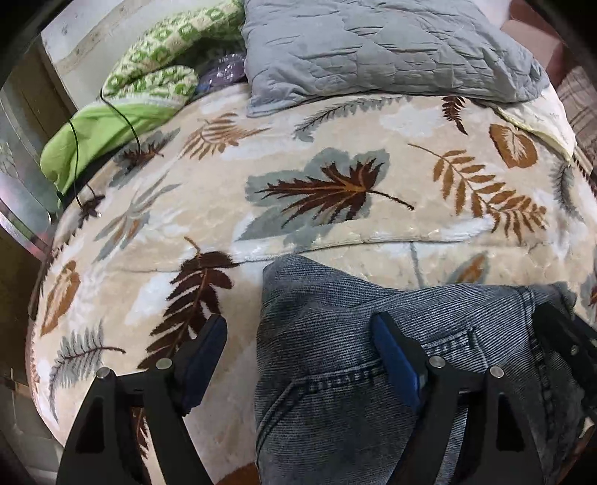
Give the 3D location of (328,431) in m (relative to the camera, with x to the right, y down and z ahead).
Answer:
(0.014, 0.077, 0.080)

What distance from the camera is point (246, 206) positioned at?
0.208 m

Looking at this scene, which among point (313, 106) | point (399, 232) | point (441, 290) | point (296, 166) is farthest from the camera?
point (313, 106)

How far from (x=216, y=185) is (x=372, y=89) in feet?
1.014

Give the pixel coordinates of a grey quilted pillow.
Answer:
(373, 49)

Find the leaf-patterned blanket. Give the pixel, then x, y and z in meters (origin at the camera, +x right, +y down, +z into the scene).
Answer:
(336, 157), at (0.042, -0.107, 0.227)

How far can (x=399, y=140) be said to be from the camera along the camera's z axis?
0.229 metres

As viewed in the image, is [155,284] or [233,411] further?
[155,284]

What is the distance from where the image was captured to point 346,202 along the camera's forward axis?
0.190m

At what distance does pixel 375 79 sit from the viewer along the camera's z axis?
0.892 ft

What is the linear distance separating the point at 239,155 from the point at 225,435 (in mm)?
287

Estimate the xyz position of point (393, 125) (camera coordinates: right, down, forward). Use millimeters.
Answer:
(127, -173, 246)

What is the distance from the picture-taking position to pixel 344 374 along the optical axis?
3.62 inches

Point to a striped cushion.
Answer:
[582,101]

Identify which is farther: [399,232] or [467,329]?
[399,232]

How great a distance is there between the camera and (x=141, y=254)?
7.62 inches

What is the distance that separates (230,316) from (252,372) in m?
0.043

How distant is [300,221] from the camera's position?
187mm

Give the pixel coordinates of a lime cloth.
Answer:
(105,138)

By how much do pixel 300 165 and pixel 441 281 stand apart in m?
0.176

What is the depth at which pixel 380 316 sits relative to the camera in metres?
0.102
